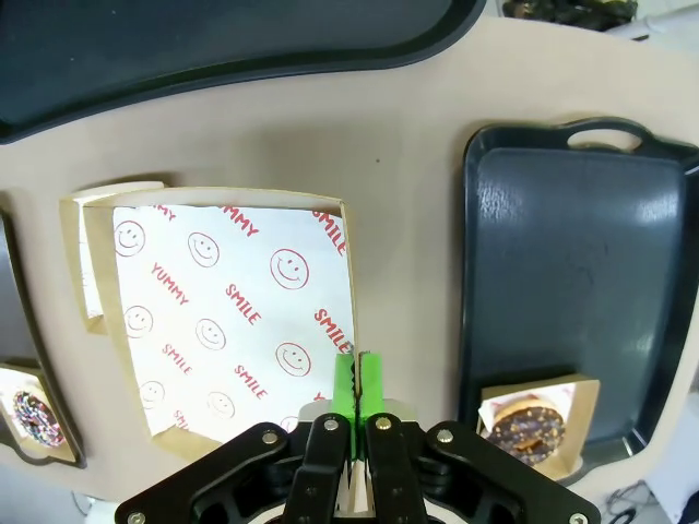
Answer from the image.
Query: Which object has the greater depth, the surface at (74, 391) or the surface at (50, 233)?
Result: surface at (74, 391)
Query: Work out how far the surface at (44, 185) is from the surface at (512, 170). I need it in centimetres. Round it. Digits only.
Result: 47
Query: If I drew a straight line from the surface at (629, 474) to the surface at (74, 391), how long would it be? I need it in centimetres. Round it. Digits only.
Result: 80
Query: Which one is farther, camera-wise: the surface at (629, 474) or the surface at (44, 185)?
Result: surface at (629, 474)
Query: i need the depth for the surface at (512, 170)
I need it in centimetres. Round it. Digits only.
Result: 31
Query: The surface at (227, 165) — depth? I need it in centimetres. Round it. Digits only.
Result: 32
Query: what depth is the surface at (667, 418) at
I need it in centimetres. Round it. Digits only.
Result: 41
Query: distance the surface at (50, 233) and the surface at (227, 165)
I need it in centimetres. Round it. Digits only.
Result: 23
